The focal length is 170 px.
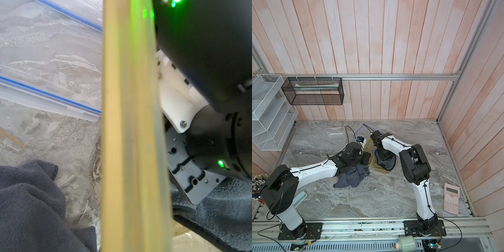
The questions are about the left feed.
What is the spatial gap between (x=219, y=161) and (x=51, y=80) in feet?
0.71

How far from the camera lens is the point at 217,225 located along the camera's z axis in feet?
0.45

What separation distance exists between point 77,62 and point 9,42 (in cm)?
8.5

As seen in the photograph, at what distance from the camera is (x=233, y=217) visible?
0.443 ft

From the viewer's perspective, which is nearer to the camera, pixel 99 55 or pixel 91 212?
pixel 91 212

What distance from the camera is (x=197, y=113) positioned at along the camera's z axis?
131mm

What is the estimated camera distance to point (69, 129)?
215mm

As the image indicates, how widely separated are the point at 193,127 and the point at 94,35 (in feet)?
0.77

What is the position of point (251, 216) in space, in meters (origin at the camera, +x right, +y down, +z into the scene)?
(0.104, 0.071, 0.135)

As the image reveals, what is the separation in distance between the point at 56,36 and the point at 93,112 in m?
0.12

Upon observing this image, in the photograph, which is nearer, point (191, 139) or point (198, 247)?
point (191, 139)

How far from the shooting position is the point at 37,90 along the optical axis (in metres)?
0.22

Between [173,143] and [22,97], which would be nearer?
[173,143]

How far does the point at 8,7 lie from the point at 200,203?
1.084 feet

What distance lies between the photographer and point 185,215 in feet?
0.46

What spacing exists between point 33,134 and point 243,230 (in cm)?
22.5

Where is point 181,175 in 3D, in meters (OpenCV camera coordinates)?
(0.044, 0.037, 0.133)

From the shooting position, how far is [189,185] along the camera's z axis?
0.438ft

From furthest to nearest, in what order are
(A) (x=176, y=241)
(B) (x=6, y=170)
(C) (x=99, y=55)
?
1. (C) (x=99, y=55)
2. (A) (x=176, y=241)
3. (B) (x=6, y=170)

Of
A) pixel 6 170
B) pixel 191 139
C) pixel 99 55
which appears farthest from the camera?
pixel 99 55

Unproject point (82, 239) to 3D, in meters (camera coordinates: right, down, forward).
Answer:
(-0.039, 0.096, 0.155)

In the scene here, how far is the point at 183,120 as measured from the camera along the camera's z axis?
131mm

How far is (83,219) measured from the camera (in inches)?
7.27
